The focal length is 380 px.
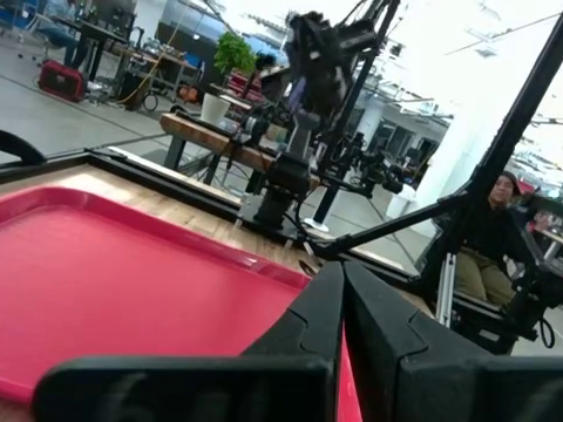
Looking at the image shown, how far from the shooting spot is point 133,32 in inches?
196.74

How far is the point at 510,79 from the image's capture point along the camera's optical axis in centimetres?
434.3

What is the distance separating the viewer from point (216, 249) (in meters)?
0.598

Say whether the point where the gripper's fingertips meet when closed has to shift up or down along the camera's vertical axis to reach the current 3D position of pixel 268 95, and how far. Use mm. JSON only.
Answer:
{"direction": "up", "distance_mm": 207}

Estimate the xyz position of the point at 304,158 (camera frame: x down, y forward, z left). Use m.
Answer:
(-0.103, 0.752, -0.047)

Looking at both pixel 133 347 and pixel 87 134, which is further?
pixel 87 134

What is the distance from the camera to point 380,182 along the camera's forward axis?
5.851 ft

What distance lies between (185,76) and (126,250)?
5010 mm

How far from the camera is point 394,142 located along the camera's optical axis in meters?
4.934

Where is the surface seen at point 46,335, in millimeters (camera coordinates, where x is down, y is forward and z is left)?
(106, 335, 199)

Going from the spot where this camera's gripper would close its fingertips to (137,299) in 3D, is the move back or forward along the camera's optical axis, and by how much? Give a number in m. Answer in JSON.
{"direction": "forward", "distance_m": 0.321}

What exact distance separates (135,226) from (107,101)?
524.0 cm

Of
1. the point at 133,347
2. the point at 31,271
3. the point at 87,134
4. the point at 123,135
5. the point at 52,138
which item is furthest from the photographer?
the point at 123,135

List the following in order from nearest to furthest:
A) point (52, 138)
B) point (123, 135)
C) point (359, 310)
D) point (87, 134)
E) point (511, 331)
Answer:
point (359, 310), point (511, 331), point (52, 138), point (87, 134), point (123, 135)

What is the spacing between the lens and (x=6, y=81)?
4.285 meters

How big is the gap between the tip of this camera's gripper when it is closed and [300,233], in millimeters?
678

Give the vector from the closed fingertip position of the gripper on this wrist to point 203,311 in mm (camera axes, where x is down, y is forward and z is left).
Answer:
(99, 347, 110)

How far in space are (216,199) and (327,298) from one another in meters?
0.739

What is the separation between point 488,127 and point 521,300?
434.0 centimetres

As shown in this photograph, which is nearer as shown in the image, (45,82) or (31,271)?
(31,271)

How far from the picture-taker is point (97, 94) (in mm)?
5042

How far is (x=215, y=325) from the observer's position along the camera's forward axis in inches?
17.32

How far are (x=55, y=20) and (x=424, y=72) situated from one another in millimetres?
4760

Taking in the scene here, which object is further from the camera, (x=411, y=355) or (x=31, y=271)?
(x=31, y=271)

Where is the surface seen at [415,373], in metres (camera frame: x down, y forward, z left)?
(0.023, 0.053, -0.019)

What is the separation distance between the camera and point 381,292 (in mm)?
82

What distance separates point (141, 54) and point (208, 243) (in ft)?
16.941
